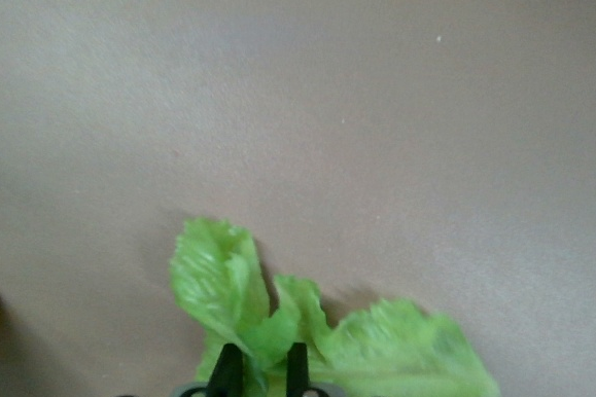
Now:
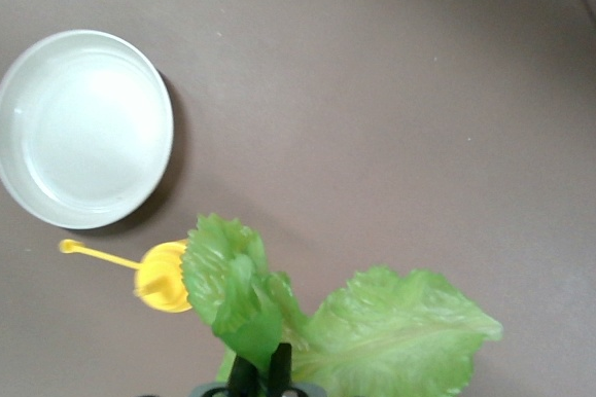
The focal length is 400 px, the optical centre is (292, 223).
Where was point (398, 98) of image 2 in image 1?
out of view
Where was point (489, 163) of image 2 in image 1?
[482, 84]
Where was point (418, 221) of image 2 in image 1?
[353, 211]
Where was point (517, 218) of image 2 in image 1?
[542, 191]
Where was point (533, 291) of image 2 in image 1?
[584, 332]
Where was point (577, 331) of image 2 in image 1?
out of view
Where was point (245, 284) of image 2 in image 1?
moved
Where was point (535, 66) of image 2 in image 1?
out of view
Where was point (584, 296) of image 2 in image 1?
out of view
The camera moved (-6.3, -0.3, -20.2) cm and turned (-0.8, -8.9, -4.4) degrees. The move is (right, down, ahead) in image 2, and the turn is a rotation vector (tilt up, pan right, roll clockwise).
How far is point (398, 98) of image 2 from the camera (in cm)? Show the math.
Same point in image 1: out of view, so can't triangulate
Depth by eye ≈ 37.9 cm
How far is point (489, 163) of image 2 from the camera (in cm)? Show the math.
Same point in image 1: (482, 84)
Lens distortion: small
Without the rotation = (482, 84) rotated by (0.8, 8.9, 4.4) degrees = (578, 83)
Shift in x = 578 - 489 = 89 px
Pixels from centre = 578 - 292 = 286 px
Depth = (focal length · move right - pixels from centre · move ahead) / shift = (400 · (-6.3) - 286 · (-20.2)) / 89 = (-2520 - (-5777.2)) / 89 = 3257.2 / 89 = 36.6 cm
